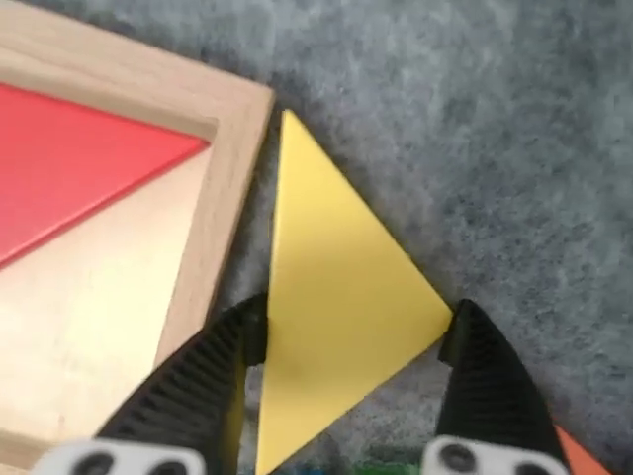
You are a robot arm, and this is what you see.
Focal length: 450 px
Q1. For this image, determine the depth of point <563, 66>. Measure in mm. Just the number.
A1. 104

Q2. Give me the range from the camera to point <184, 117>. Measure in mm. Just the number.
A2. 101

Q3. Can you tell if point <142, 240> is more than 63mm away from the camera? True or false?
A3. true

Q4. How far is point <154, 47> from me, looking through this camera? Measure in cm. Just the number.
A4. 10.5

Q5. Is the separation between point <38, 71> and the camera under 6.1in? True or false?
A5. true

